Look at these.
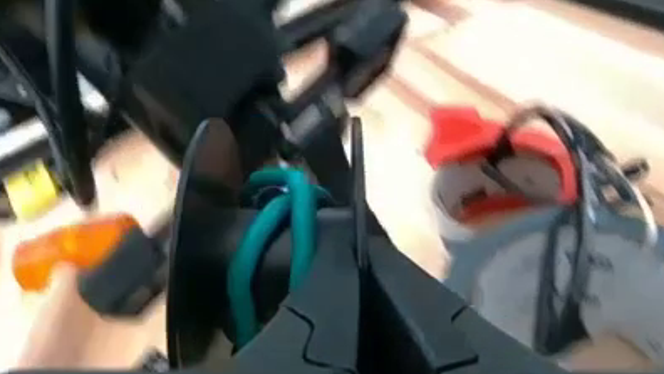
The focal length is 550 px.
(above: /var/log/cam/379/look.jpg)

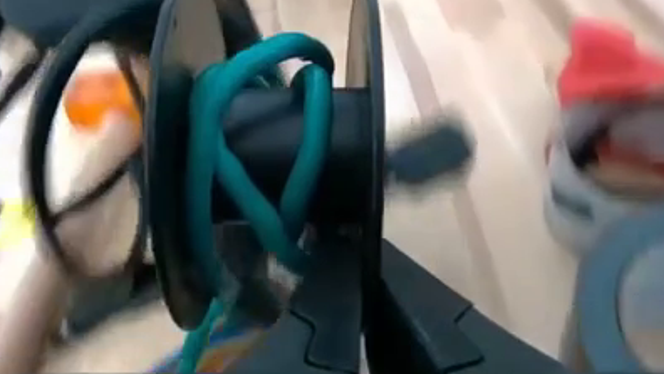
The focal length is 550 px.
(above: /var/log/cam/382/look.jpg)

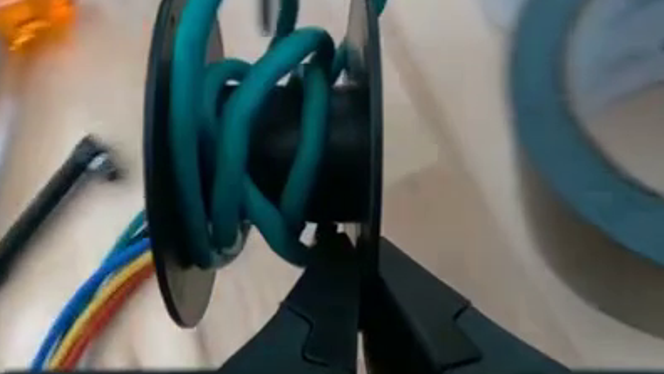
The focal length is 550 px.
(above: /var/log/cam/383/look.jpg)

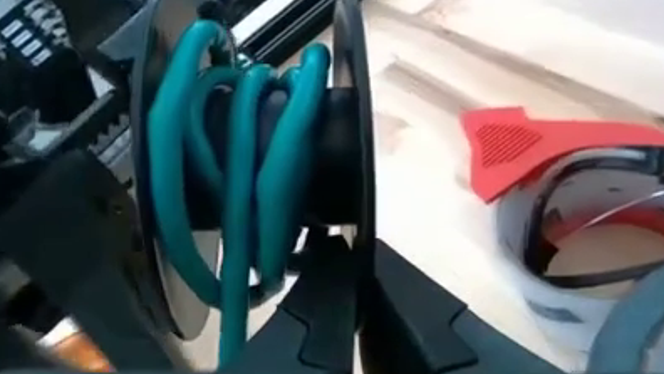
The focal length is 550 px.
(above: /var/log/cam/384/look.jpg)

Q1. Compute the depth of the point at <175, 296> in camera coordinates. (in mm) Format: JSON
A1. {"answer_mm": 108}

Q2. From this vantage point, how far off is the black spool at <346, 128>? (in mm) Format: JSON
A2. {"answer_mm": 109}

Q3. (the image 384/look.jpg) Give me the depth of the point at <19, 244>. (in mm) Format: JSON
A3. {"answer_mm": 121}

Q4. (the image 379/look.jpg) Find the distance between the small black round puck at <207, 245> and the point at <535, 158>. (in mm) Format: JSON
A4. {"answer_mm": 251}

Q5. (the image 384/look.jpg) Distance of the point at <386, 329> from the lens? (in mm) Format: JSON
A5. {"answer_mm": 81}

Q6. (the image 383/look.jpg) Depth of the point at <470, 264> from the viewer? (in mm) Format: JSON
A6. {"answer_mm": 195}

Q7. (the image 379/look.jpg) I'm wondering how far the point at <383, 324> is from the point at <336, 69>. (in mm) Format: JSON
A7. {"answer_mm": 181}

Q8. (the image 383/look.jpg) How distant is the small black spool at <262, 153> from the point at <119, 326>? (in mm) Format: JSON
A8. {"answer_mm": 165}

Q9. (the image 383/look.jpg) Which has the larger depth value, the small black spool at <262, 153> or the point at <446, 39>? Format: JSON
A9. {"answer": "point at <446, 39>"}

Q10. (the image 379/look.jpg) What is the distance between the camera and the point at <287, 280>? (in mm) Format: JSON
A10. {"answer_mm": 114}

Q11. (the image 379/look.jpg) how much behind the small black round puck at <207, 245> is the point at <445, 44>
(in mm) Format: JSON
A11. {"answer_mm": 450}

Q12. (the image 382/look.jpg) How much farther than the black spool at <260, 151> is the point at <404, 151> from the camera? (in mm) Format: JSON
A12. {"answer_mm": 96}

